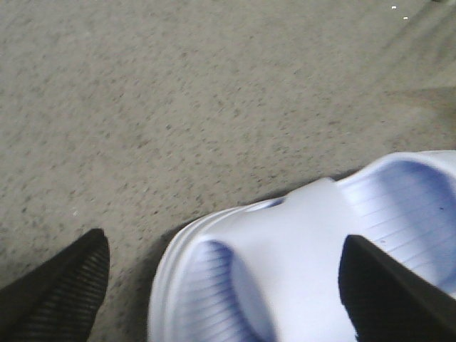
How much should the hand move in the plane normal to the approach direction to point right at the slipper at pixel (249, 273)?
right: 0.4 in / down: 1.3 in

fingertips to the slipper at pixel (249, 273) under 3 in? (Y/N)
Y

